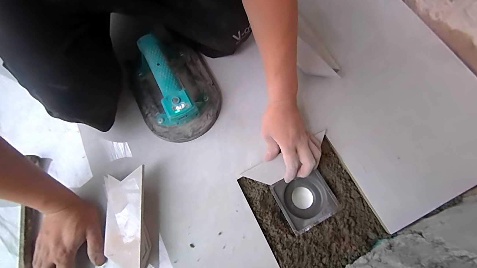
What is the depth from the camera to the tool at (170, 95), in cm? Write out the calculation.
Opposite edges: (175, 41), (175, 142)
True span across the line of sight: about 20.4 cm
Apparent span = 142 - 41 = 101 px
Focal length: about 220 px
Depth = focal length * true span / apparent span = 220 * 20.4 / 101 = 44.4 cm
